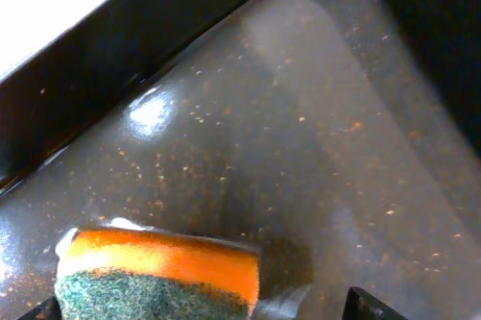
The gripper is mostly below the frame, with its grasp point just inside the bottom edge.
Side of the sponge with respect to the end effector: left or right?
Answer:
left
Up or down in my own frame, to aim at the sponge?
Answer:
up
